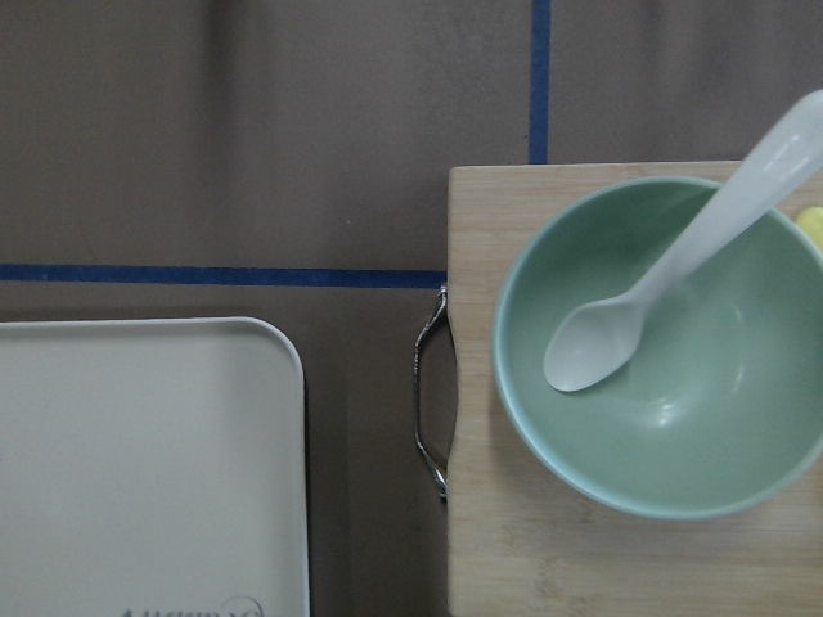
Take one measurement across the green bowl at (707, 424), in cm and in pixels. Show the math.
True span ≈ 13.5 cm
Edge pixels: (657, 178), (657, 517)
Apparent span = 517 − 178 = 339 px
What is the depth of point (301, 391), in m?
0.337
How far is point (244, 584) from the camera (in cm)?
34.0
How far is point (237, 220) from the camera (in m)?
0.345
